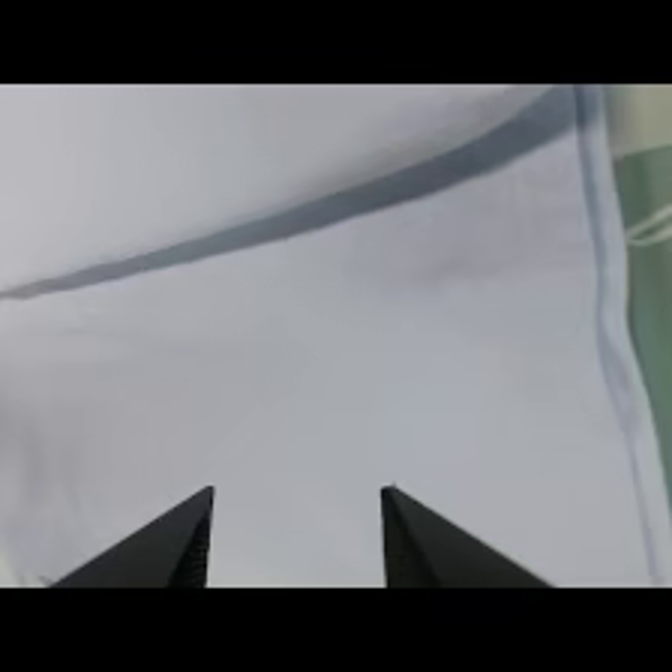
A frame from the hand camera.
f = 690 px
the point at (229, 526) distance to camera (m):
0.337
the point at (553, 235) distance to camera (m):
0.200
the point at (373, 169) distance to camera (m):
0.233
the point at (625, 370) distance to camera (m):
0.196
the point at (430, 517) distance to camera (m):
0.170
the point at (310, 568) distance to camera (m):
0.307
